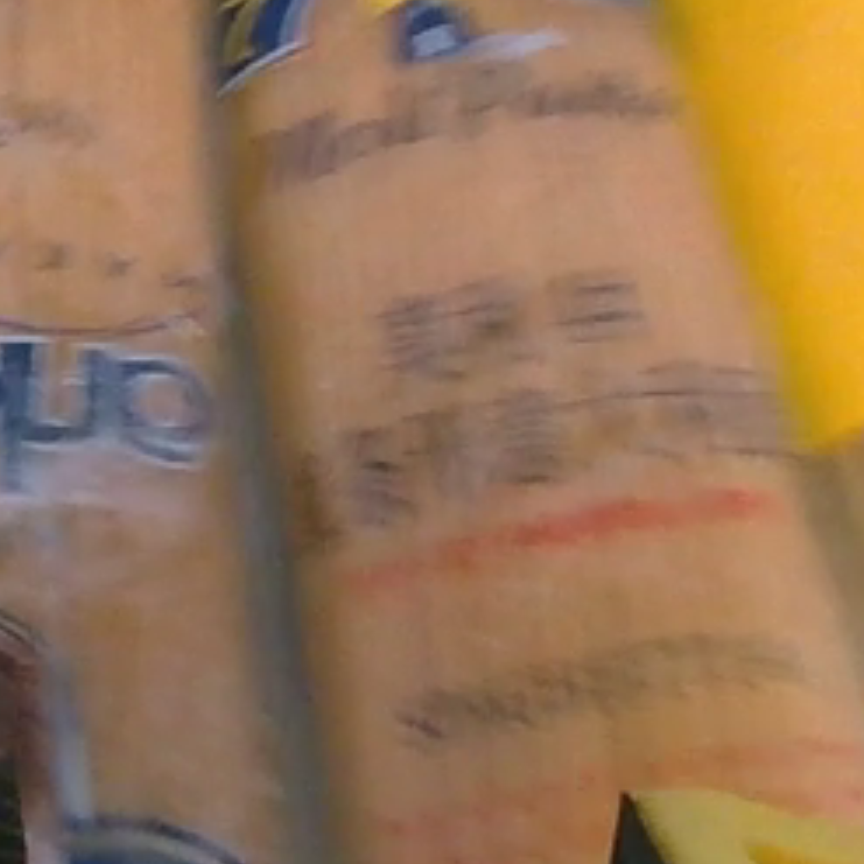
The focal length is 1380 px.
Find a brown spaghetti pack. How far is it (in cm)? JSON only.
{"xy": [568, 603], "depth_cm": 16.7}
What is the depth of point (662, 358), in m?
0.182
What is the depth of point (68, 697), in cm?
16.3
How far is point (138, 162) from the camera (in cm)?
20.4
